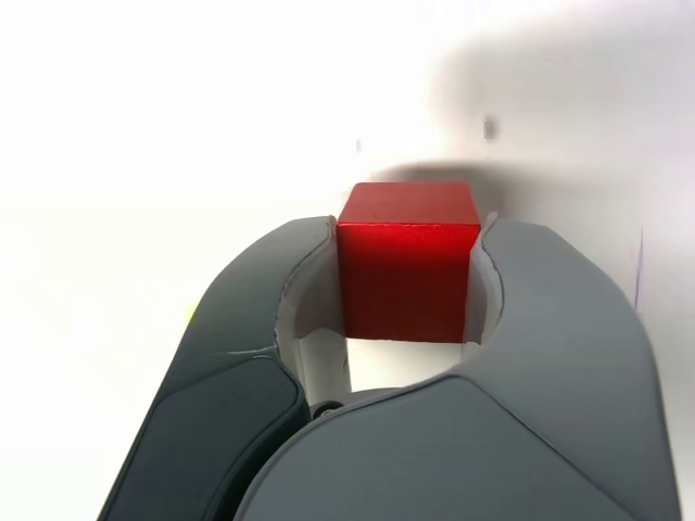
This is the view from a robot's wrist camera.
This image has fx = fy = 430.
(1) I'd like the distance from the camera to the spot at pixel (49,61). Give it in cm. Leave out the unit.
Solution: 20.3
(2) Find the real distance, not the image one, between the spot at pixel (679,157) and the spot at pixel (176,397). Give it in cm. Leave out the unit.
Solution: 20.9
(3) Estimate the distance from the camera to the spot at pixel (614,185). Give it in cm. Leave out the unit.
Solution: 18.4
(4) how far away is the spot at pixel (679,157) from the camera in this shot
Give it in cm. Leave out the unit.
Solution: 17.6
